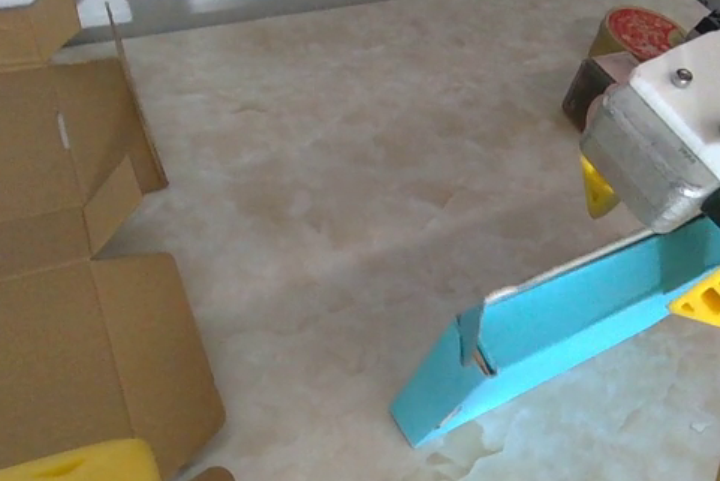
Input: If the cardboard at x=84, y=351 stays perfectly still, does the gripper have to move to the right to line up with it?
Options: No | Yes
Output: No
Input: Picture the gripper moving 10 cm forward the way it points: would its fingertips end up past the cardboard at x=84, y=351?
Options: Yes | No
Output: No
